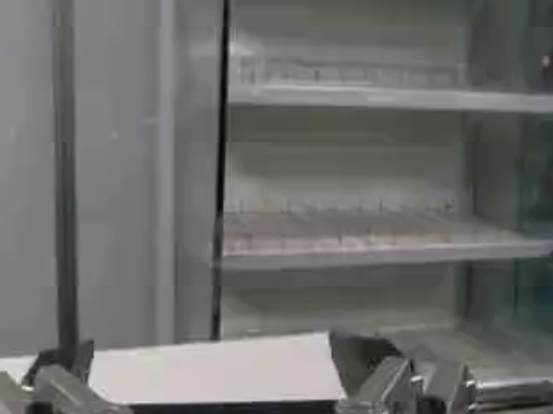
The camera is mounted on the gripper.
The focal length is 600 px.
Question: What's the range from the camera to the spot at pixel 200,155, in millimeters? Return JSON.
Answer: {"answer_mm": 1332}

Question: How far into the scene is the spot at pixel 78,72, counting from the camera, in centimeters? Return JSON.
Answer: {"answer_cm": 176.8}

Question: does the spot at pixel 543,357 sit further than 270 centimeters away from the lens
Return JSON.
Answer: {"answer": false}

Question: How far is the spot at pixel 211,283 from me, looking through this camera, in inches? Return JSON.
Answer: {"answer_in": 48.6}

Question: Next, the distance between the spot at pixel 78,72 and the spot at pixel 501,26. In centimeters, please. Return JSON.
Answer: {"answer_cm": 129.5}

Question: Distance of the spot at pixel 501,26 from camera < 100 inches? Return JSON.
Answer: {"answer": true}

